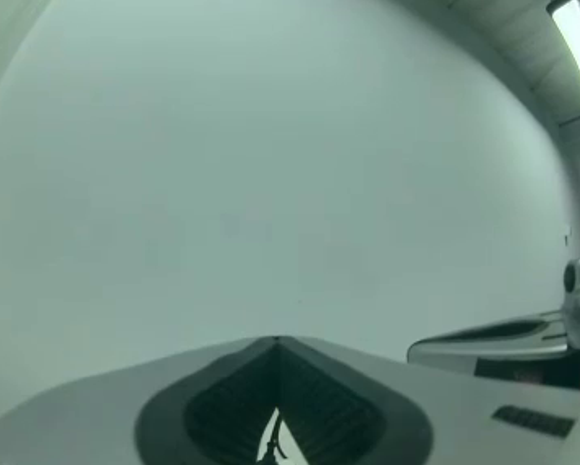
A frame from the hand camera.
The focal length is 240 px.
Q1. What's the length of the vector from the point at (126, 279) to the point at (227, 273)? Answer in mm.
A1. 154 mm

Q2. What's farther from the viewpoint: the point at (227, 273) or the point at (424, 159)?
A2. The point at (424, 159)

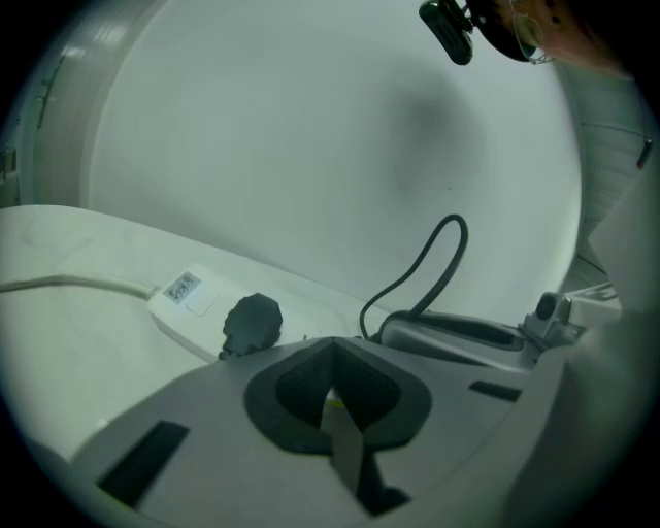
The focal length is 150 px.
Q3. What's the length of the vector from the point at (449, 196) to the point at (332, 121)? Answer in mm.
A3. 195 mm

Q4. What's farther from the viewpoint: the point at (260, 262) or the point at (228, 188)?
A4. The point at (260, 262)

